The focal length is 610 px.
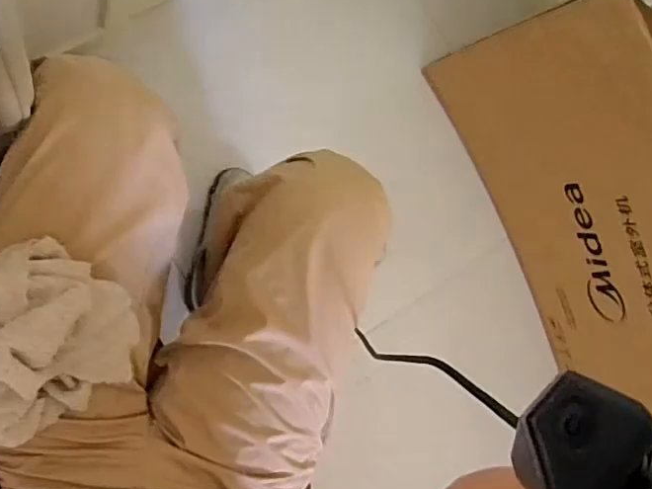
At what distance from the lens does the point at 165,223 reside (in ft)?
1.835

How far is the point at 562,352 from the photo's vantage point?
1.353 m

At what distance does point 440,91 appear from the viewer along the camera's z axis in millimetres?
1292

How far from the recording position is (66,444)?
1.601 ft

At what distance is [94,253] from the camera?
19.09 inches

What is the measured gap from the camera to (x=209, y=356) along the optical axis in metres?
0.569

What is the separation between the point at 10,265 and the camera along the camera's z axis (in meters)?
0.411

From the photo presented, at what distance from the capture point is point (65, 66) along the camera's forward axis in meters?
0.493

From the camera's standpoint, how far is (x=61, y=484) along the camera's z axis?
17.96 inches
